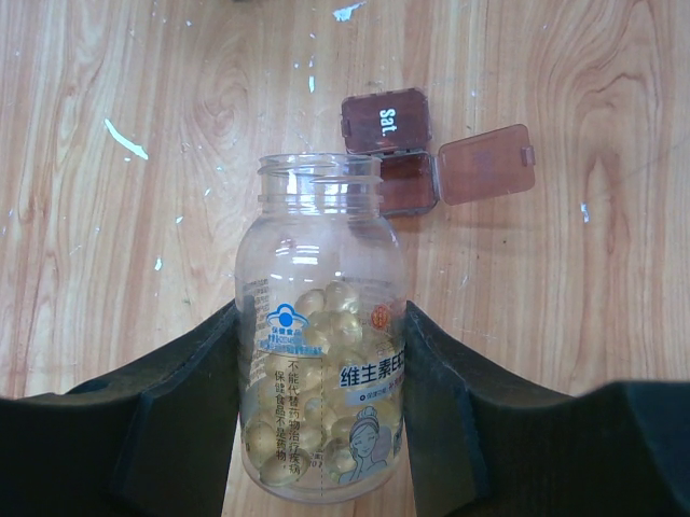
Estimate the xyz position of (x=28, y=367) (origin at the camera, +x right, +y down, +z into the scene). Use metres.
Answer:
(-0.171, 0.061, 0.226)

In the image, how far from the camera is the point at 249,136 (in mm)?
221

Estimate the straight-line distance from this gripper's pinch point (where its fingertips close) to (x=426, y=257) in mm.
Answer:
79

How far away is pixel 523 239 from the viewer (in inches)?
8.07

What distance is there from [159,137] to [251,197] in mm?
63

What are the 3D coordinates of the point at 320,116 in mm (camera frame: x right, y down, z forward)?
(-11, -72, 218)

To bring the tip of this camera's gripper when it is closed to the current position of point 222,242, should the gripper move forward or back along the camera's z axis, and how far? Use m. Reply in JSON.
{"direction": "forward", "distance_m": 0.070}

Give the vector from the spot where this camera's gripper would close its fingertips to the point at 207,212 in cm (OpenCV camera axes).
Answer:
(-6.5, -4.2, 7.2)

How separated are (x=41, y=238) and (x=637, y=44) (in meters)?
0.327

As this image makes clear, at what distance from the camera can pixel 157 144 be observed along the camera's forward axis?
0.742 ft

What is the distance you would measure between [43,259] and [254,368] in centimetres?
18.7

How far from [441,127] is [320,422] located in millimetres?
161

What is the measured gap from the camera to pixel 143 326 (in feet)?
0.725

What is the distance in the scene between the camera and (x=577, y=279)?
0.201 meters

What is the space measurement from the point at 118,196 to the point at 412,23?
0.182 metres

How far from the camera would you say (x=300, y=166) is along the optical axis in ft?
0.353

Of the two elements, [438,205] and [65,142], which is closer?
[438,205]

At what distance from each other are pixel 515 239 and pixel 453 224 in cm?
3.1

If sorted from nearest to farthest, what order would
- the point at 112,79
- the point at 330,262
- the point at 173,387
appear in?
the point at 173,387 → the point at 330,262 → the point at 112,79

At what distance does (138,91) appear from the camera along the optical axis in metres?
0.229

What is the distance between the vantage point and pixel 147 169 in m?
0.226

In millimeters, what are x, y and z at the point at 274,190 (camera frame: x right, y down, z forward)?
(-18, -18, 112)

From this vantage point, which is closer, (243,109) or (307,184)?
(307,184)

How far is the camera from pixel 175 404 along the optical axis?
81 millimetres

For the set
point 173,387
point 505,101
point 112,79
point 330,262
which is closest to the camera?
point 173,387

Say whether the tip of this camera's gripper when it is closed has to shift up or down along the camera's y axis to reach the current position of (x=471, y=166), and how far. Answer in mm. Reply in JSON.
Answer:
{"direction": "up", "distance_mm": 58}

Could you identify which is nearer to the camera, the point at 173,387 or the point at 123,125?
the point at 173,387
